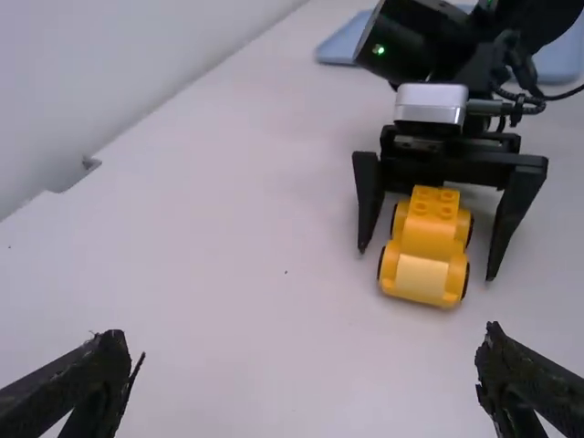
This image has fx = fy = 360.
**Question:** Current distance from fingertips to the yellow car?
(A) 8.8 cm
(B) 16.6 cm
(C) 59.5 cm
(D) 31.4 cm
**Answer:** (B) 16.6 cm

